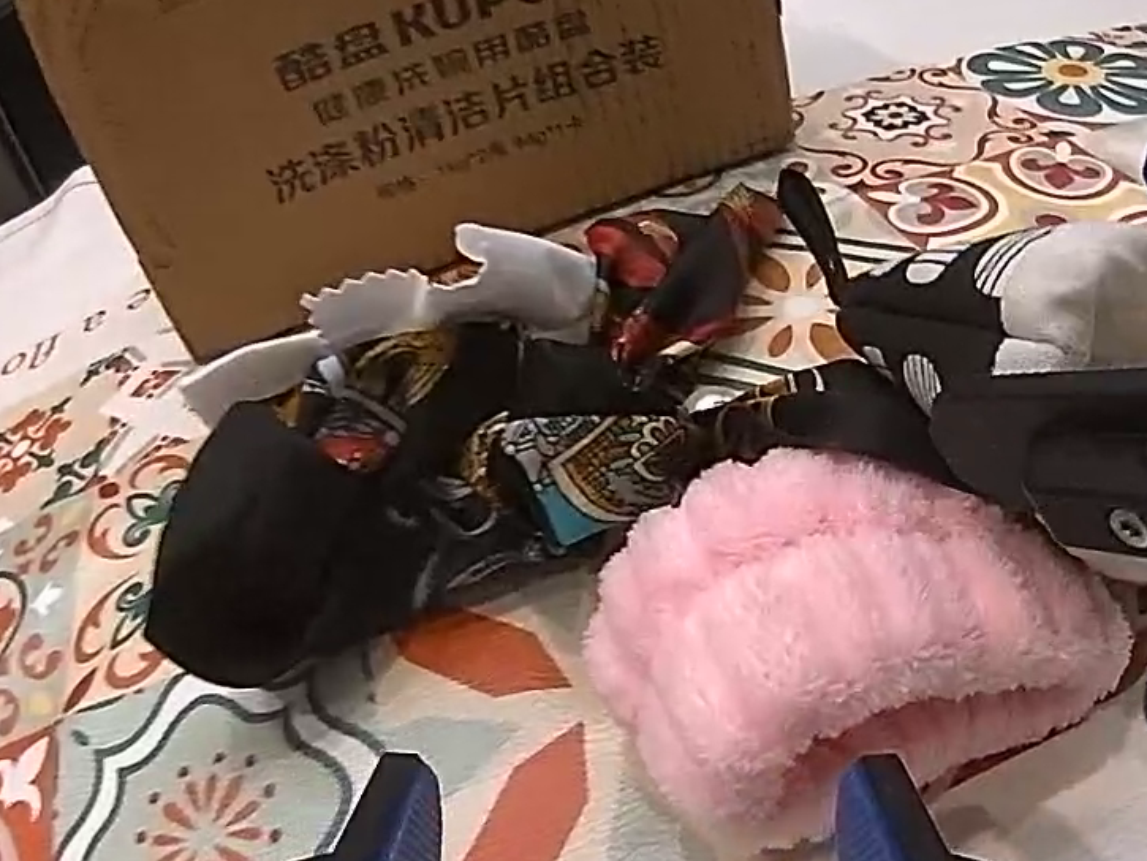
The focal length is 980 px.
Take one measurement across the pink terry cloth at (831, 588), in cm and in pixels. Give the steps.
Real size ≈ 5.9 cm
Edge pixels: (770, 454), (921, 786)
Apparent size = √((921 − 770)² + (786 − 454)²) = 365 px
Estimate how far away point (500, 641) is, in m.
0.207
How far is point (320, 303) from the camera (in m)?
0.193
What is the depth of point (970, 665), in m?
0.136
